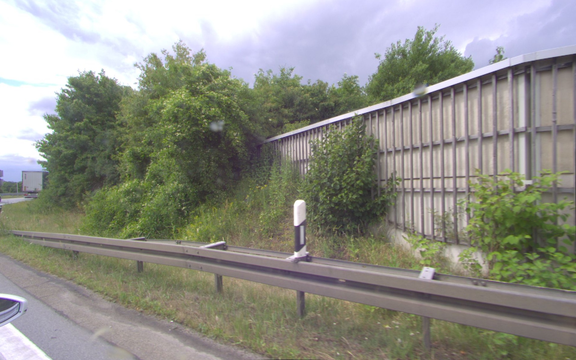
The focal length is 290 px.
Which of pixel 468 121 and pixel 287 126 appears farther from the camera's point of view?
pixel 287 126

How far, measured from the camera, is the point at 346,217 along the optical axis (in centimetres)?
617

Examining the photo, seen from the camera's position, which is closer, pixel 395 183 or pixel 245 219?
pixel 395 183

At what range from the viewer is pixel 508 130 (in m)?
4.08

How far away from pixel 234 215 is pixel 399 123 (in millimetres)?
5333

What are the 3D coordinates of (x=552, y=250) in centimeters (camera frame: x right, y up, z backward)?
(335, -79, -373)

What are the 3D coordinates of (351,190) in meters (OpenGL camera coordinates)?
(1.26, -0.09, -5.89)

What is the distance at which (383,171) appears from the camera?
6.08 m

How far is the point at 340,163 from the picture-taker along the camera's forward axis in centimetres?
609

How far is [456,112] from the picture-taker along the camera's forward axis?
4.62 m

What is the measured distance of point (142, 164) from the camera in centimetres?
1302

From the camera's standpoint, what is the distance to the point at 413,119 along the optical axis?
531cm

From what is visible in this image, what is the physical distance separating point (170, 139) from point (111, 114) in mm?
14331

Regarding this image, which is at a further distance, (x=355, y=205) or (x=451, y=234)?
(x=355, y=205)

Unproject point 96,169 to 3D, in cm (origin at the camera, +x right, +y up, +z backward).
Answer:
(-1108, 92, -1697)

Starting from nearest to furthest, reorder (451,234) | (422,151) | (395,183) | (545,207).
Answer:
(545,207), (451,234), (422,151), (395,183)

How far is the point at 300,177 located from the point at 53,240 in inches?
247

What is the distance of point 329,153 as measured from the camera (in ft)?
23.2

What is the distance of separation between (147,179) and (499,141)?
11.4 m

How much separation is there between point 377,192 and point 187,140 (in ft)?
19.6

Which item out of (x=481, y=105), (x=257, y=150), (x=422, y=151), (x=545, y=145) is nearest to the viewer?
(x=545, y=145)

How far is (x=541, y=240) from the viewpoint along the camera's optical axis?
3734mm

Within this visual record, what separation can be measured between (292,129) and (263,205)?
9.45 ft
